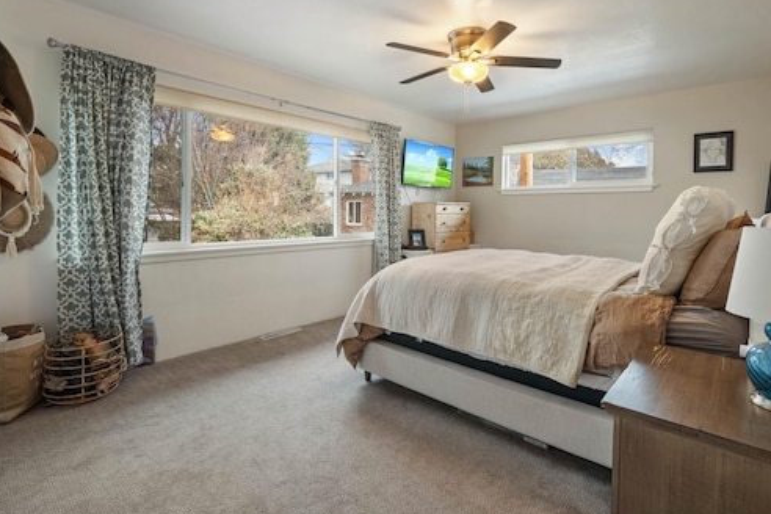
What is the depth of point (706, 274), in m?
1.71
